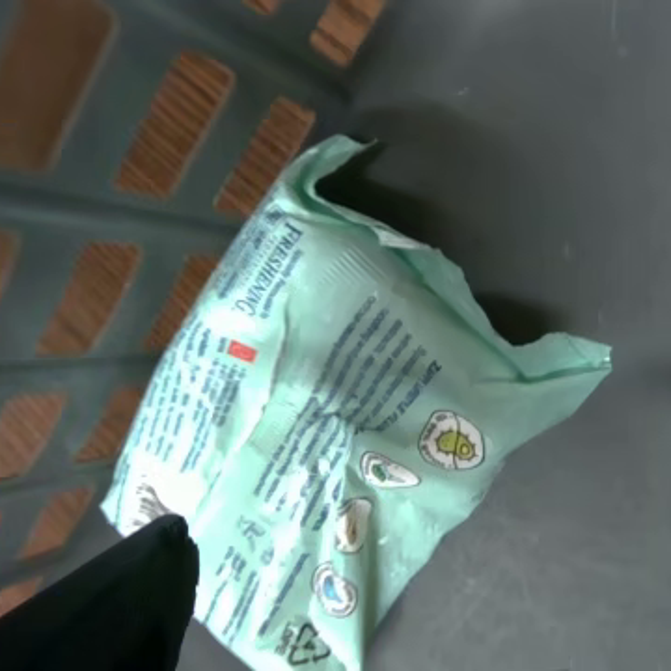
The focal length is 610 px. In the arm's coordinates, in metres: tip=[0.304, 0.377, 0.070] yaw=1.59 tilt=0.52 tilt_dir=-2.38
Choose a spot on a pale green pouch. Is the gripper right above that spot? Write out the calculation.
Pale green pouch: at (342, 407)
Spot straight below the gripper: (460, 504)
Gap right in the picture ≈ -0.021 m
Gap up in the picture ≈ 0.019 m
Picture right, in the arm's axes = (cos(yaw), sin(yaw)) = (cos(1.59), sin(1.59)) = (-0.019, 1.000)
Picture up, in the arm's axes = (-sin(yaw), cos(yaw)) = (-1.000, -0.019)
Move = gap right × picture right + gap up × picture up = -0.021 × (-0.019, 1.000) + 0.019 × (-1.000, -0.019) = (-0.019, -0.021) m
Goal = tip + move = (0.304, 0.377) + (-0.019, -0.021) = (0.285, 0.356) m
Length of the move = √((-0.019)² + (-0.021)²) = 0.028 m
Lined up (within 0.02 m)? 0.028 ≥ 0.02, so no
